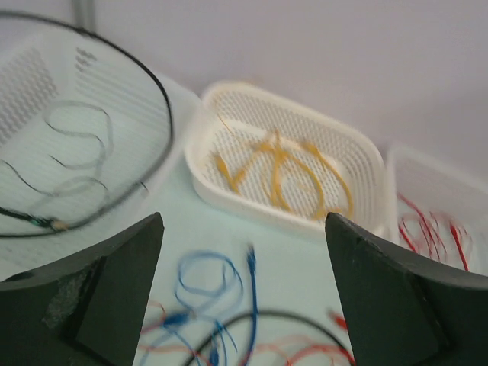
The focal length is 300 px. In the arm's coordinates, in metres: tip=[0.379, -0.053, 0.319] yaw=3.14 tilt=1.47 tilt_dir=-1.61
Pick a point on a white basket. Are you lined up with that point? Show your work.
White basket: at (252, 110)
Spot straight below the gripper: (170, 319)
Gap right in the picture ≈ 0.099 m
Gap up in the picture ≈ 0.362 m
Picture right, in the arm's axes = (cos(yaw), sin(yaw)) = (cos(3.14), sin(3.14)) = (-1.000, 0.002)
Picture up, in the arm's axes = (-sin(yaw), cos(yaw)) = (-0.002, -1.000)
Move = gap right * picture right + gap up * picture up = 0.099 * (-1.000, 0.002) + 0.362 * (-0.002, -1.000) = (-0.100, -0.362) m
New position = tip + move = (0.379, -0.053) + (-0.100, -0.362) = (0.279, -0.415) m
Length of the move = sqrt((-0.100)^2 + (-0.362)^2) = 0.376 m
Lined up (within 0.02 m)? 0.376 >= 0.02, so no
